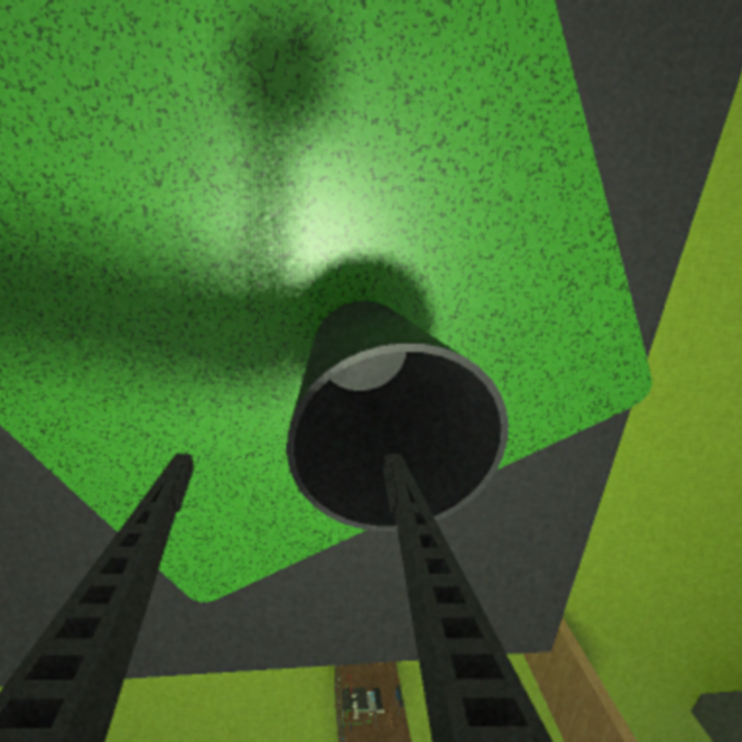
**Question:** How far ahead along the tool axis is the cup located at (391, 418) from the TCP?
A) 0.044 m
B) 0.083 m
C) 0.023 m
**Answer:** B)

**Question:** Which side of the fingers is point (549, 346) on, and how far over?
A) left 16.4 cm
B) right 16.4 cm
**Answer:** B)

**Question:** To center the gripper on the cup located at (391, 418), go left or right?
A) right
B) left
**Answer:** A)

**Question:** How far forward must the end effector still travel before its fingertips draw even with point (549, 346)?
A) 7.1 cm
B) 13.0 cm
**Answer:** B)

